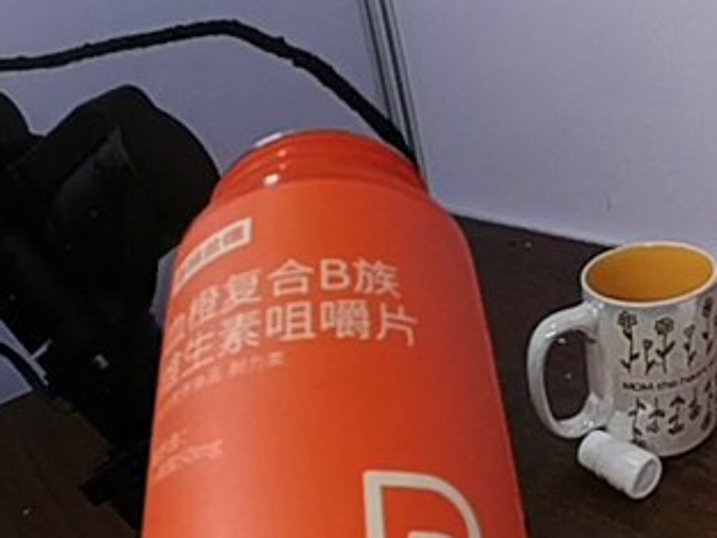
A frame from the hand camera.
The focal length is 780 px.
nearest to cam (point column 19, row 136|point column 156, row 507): point column 156, row 507
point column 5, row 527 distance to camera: 53.0 cm
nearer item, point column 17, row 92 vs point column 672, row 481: point column 672, row 481
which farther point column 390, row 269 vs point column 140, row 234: point column 140, row 234
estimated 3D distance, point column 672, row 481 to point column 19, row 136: 42.1 cm
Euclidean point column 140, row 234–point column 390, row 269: 22.0 cm
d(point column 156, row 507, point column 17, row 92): 73.8 cm
